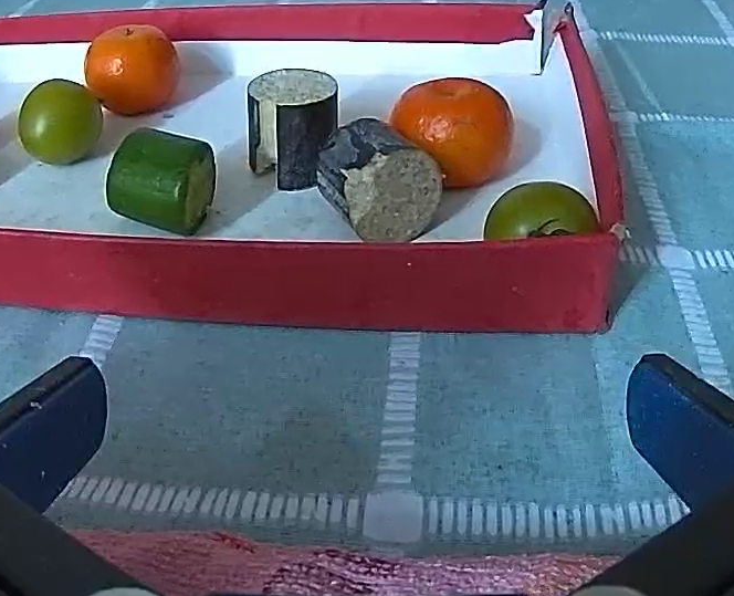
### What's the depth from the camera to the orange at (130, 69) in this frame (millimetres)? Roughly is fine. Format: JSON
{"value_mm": 335}

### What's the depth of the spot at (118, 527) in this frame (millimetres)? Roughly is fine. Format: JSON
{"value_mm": 185}

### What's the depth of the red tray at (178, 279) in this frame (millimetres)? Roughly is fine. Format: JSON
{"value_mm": 228}

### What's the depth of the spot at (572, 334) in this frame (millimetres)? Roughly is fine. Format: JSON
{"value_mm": 236}

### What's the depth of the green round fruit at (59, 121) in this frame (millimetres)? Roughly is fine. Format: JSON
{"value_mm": 302}

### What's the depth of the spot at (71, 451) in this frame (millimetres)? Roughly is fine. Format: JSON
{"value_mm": 116}

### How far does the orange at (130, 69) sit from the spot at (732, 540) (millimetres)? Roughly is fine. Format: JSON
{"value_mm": 322}

